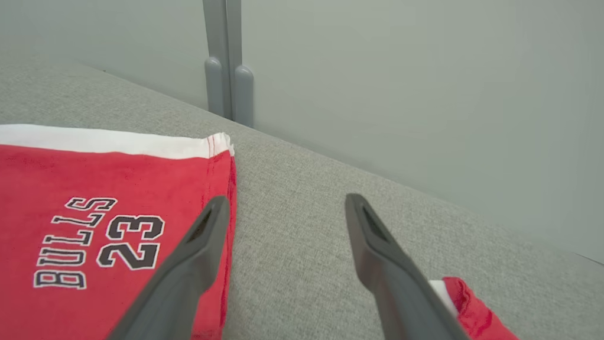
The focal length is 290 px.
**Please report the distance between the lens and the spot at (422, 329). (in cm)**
Close to 6.4 cm.

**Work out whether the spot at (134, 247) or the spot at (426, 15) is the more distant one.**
The spot at (426, 15).

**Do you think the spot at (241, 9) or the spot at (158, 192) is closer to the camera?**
The spot at (158, 192) is closest.

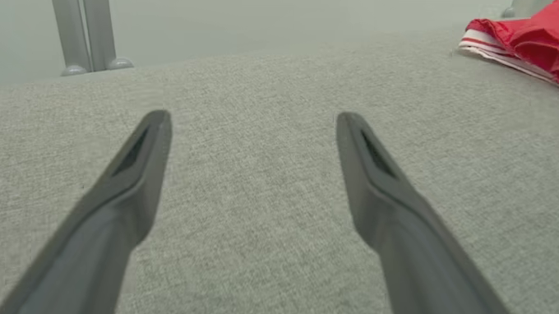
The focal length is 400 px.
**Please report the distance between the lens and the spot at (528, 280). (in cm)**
Close to 16.2 cm.

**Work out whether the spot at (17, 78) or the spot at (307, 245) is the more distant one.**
The spot at (17, 78).

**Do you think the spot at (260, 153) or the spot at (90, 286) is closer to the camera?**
The spot at (90, 286) is closest.

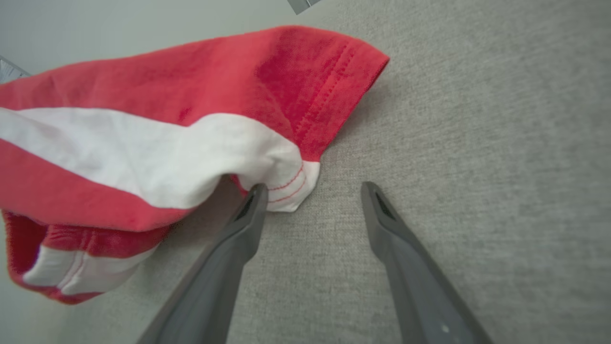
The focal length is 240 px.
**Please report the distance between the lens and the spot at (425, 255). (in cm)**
Close to 7.0 cm.

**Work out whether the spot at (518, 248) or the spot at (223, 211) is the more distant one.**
The spot at (223, 211).

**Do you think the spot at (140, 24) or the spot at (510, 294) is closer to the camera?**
The spot at (510, 294) is closest.

